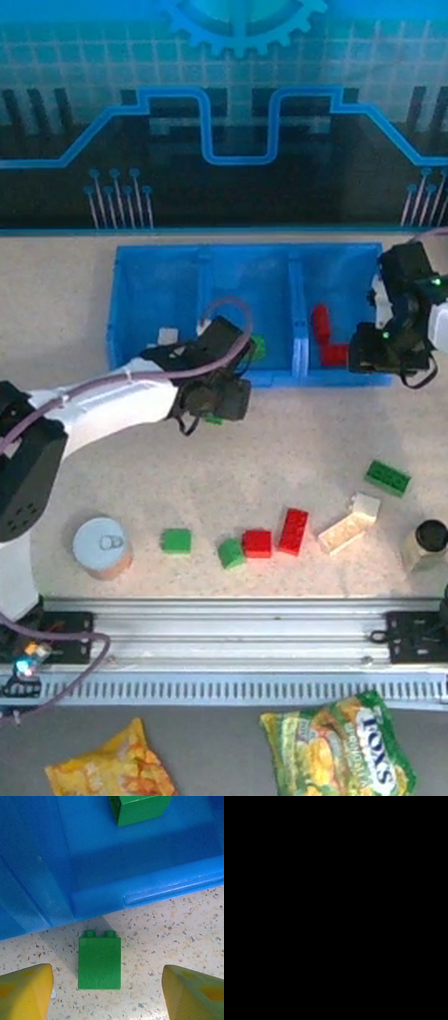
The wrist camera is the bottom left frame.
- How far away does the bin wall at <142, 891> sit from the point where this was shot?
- About 9.7 cm.
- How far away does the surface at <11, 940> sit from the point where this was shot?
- About 14.4 cm.
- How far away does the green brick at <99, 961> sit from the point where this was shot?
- About 13.2 cm.
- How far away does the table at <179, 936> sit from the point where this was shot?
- About 15.2 cm.
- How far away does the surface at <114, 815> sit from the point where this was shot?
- About 15.0 cm.
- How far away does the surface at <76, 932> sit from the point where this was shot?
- About 14.8 cm.
